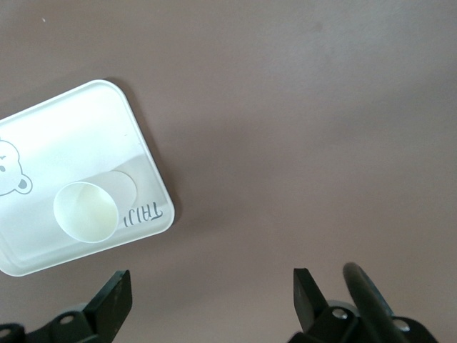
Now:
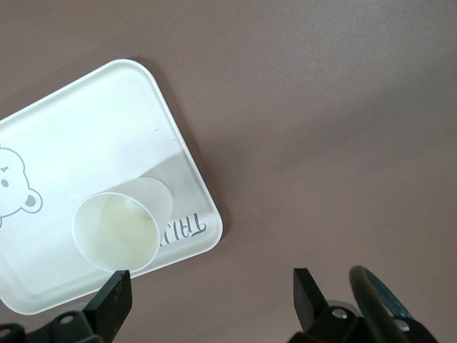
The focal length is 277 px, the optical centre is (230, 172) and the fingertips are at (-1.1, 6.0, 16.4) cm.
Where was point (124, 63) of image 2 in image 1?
[101, 83]
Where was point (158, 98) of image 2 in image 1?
[127, 111]
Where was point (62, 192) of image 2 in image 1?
[48, 179]
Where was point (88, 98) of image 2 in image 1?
[71, 107]
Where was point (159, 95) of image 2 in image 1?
[128, 109]
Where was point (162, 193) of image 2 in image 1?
[127, 185]
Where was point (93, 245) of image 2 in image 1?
[70, 222]
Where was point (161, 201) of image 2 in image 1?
[124, 191]
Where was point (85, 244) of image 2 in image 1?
[64, 221]
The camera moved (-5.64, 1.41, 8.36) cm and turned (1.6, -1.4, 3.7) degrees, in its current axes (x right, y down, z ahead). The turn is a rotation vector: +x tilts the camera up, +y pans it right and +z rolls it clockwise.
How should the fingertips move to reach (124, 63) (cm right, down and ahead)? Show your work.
Same point in image 1: (101, 83)
Lens distortion: small
Without the rotation = (101, 83) rotated by (-1.6, 1.4, -3.7) degrees = (105, 100)
Parallax in y = 100 - 63 = 37 px
Pixels from centre = 100 - 172 = -72 px
Depth = (focal length * move down - pixels from centre * move ahead) / parallax = (277 * 1.41 - (-72) * 8.36) / 37 = (390.57 - (-601.92)) / 37 = 992.49 / 37 = 26.8 cm
Right of the camera = (x - centre x) * depth / focal length = (124 - 230) * 26.8 / 277 = -10.3 cm
Down from the camera = (y - centre y) * depth / focal length = (63 - 172) * 26.8 / 277 = -10.5 cm
Offset = (right, down, depth) - fingertips = (-10.3, -10.5, 26.8) - (-1.1, 6.0, 16.4) = (-9.2, -16.5, 10.4) cm
Is that point where the fingertips would close? no
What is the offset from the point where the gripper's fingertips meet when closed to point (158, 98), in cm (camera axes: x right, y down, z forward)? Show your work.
Same point in image 1: (127, 111)
Lens distortion: small
Without the rotation = (127, 111) rotated by (-1.6, 1.4, -3.7) degrees = (132, 126)
Parallax in y = 126 - 98 = 28 px
Pixels from centre = 126 - 172 = -46 px
Depth = (focal length * move down - pixels from centre * move ahead) / parallax = (277 * 1.41 - (-46) * 8.36) / 28 = (390.57 - (-384.56)) / 28 = 775.13 / 28 = 27.7 cm
Right of the camera = (x - centre x) * depth / focal length = (158 - 230) * 27.7 / 277 = -7.2 cm
Down from the camera = (y - centre y) * depth / focal length = (98 - 172) * 27.7 / 277 = -7.4 cm
Offset = (right, down, depth) - fingertips = (-7.2, -7.4, 27.7) - (-1.1, 6.0, 16.4) = (-6.1, -13.4, 11.3) cm
Is that point where the fingertips would close? no
